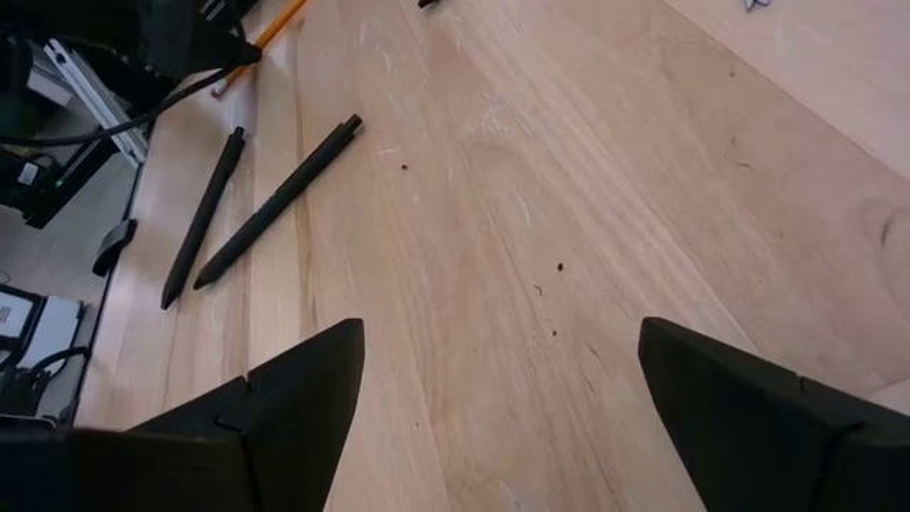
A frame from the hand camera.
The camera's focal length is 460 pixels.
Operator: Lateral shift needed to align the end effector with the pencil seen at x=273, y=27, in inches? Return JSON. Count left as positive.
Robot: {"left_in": 7.0}
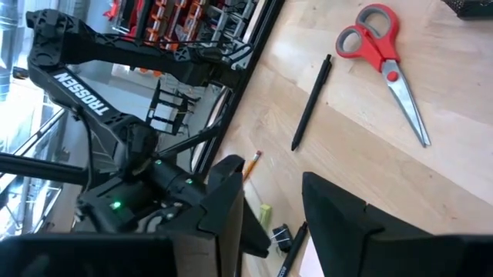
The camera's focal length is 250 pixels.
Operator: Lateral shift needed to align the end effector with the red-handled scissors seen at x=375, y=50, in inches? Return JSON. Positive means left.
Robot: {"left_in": -5.1}
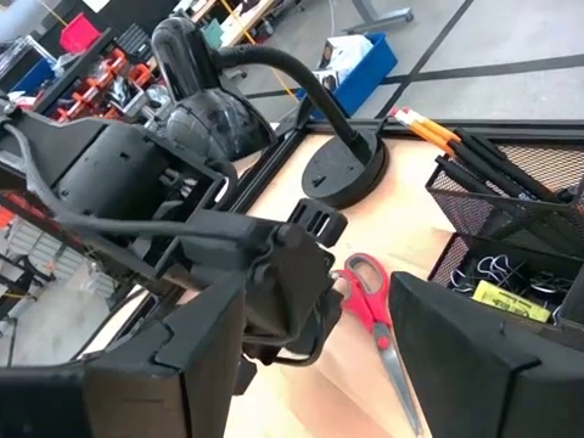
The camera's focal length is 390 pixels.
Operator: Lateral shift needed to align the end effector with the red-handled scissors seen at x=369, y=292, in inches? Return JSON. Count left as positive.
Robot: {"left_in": -3.2}
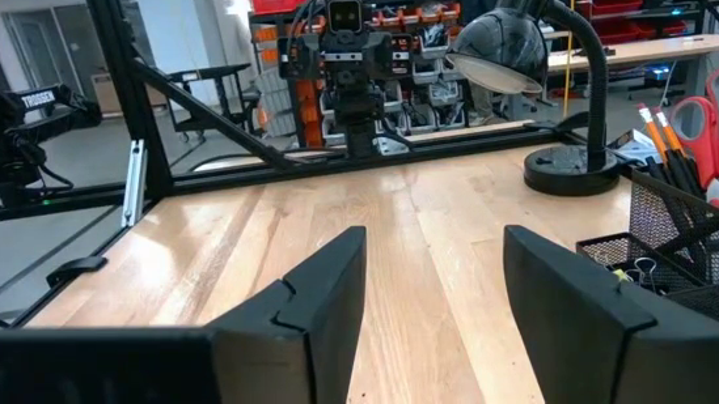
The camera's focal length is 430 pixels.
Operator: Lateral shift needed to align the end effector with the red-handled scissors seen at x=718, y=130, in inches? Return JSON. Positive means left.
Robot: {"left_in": -9.8}
